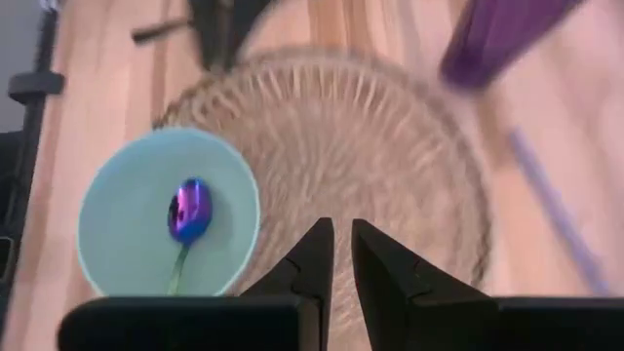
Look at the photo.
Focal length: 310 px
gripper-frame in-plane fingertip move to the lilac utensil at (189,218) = 123 millimetres left, then 81 millimetres down
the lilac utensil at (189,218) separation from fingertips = 216 millimetres
